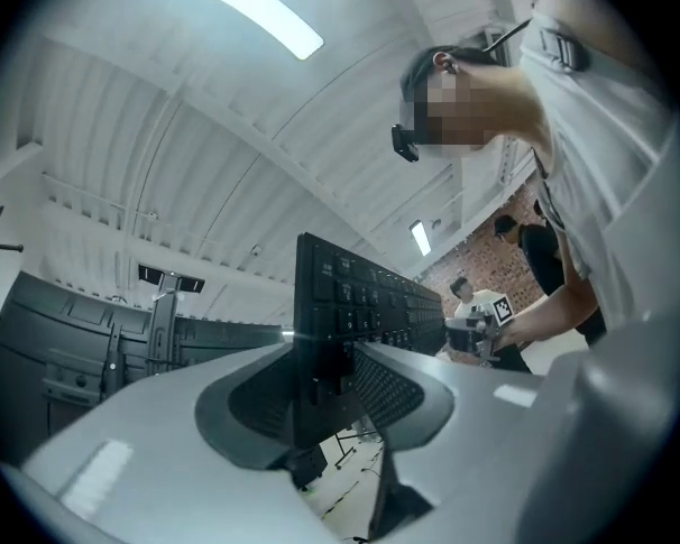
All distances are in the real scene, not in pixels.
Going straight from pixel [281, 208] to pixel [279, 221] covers 0.17 m.
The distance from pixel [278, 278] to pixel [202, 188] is 1.66 m.
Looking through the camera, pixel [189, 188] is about 1.06 m away.
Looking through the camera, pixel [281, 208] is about 1.64 m away.
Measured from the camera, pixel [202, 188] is 1.12 m away.
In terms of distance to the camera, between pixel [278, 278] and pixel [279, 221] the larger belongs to pixel [278, 278].
